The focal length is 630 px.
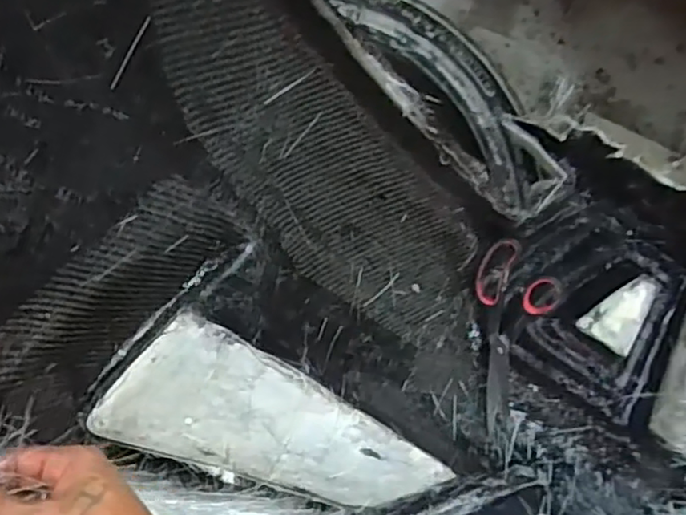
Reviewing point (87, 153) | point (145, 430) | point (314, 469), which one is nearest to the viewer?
point (87, 153)

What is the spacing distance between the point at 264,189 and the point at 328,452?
0.782 ft

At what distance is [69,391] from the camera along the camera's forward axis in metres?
0.465

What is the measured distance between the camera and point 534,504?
2.294 ft

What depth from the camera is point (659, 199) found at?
2.236 ft

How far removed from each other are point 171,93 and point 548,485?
60.5 centimetres

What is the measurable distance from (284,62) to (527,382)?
463 mm

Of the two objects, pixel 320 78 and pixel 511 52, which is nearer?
pixel 320 78

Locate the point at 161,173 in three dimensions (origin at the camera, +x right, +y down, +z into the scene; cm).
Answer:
(-12.2, -5.6, 42.4)

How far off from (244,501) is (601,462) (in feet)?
1.401

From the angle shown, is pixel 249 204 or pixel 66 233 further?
pixel 249 204

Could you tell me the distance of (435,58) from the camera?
2.454ft

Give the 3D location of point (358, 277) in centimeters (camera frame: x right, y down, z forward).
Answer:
(1.5, 1.8, 58.6)

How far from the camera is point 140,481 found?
1.700 feet

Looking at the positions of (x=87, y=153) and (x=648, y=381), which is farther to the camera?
(x=648, y=381)

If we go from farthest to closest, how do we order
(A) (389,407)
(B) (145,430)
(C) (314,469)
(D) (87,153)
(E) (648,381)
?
(E) (648,381)
(A) (389,407)
(C) (314,469)
(B) (145,430)
(D) (87,153)

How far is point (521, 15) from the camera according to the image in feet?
3.275

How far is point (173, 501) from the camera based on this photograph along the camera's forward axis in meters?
0.561

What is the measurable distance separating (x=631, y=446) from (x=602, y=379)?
0.346ft

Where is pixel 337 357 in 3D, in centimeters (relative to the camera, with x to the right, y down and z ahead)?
(-0.5, 9.3, 58.7)

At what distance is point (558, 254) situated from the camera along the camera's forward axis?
0.709 meters

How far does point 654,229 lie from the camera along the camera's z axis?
2.367 feet

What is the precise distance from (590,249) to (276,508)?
437 mm
